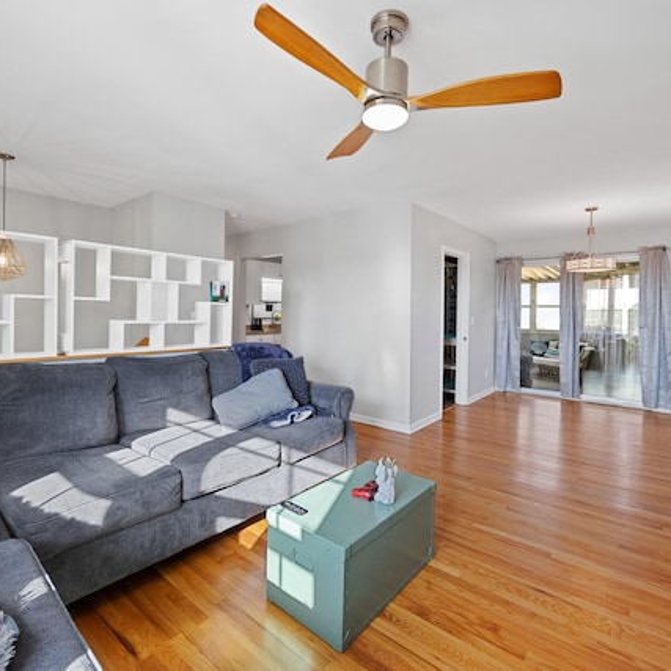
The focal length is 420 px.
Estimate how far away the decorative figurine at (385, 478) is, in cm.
196.2
